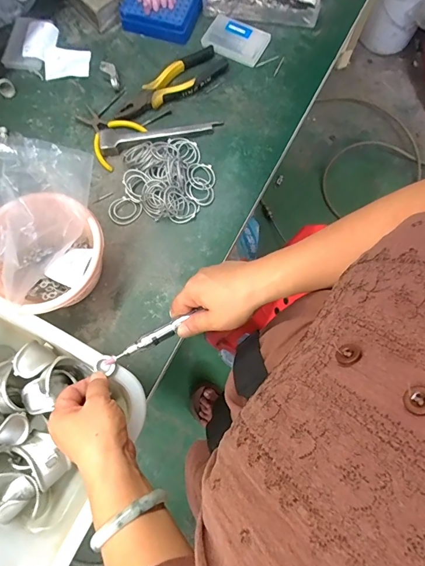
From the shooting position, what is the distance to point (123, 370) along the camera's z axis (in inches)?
15.74

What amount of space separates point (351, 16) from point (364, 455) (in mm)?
680

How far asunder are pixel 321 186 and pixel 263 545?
1346mm

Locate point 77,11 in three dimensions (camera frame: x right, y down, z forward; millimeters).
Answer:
(-232, -468, 631)

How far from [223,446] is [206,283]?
6.95 inches

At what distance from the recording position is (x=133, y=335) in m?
0.492

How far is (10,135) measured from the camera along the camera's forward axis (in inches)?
22.73

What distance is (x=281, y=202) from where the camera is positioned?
1.337 meters

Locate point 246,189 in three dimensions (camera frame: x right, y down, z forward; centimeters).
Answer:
(5.0, -13.9, 54.6)

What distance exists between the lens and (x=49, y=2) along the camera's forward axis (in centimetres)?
63.5

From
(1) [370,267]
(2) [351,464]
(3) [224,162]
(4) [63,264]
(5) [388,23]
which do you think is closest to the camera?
(2) [351,464]

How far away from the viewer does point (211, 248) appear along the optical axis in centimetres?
52.0

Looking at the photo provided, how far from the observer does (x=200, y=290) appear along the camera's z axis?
0.360 m

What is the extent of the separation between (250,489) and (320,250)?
210 millimetres

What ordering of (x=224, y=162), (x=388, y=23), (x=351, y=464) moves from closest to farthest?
(x=351, y=464) → (x=224, y=162) → (x=388, y=23)

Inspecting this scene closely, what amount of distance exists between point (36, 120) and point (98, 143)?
123 mm

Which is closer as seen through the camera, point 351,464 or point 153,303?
point 351,464

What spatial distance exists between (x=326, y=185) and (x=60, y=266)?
46.71 inches

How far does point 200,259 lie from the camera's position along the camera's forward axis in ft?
1.697

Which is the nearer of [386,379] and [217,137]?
[386,379]

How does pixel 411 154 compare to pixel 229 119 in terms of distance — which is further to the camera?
pixel 411 154

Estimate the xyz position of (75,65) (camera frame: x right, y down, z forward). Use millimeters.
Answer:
(-225, -358, 603)

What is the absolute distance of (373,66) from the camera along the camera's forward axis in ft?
4.951
